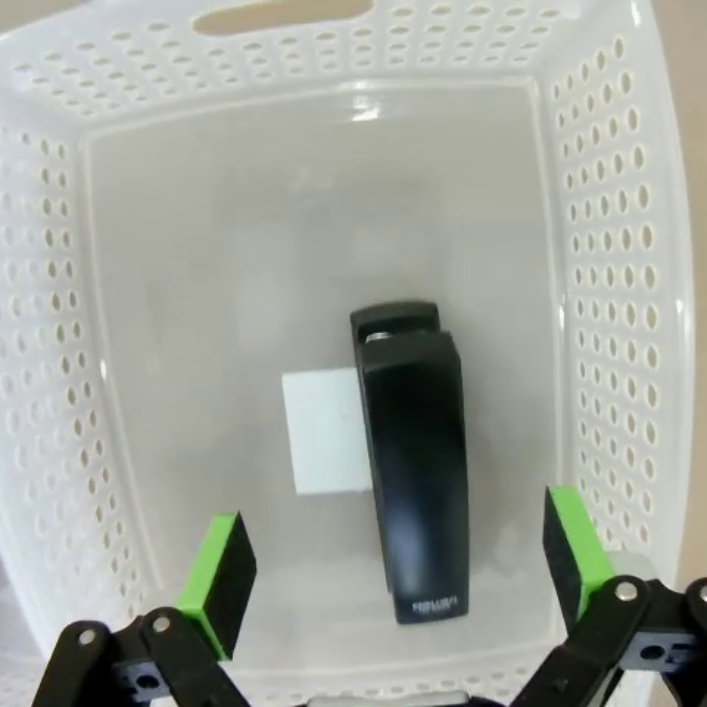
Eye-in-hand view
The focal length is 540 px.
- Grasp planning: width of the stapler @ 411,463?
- 1.1 in
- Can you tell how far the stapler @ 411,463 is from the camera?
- 6.1 in
